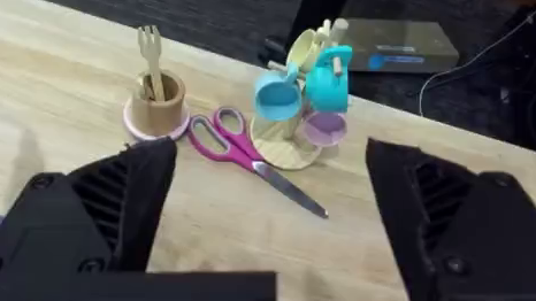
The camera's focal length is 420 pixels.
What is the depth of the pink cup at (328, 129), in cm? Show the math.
True size ≈ 5.2 cm
Endpoints: (303, 129), (345, 129)
Apparent size = 345 - 303 = 42 px
Depth = focal length · true size / apparent size = 420 · 5.2 / 42 = 52.0 cm
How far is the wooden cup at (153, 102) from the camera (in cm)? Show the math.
True size ≈ 5.4 cm
Endpoints: (132, 101), (182, 105)
Apparent size = √((182 - 132)² + (105 - 101)²) = 50 px
Depth = focal length · true size / apparent size = 420 · 5.4 / 50 = 45.4 cm
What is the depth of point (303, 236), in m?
0.49
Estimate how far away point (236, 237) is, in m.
0.47
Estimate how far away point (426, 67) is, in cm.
183.2
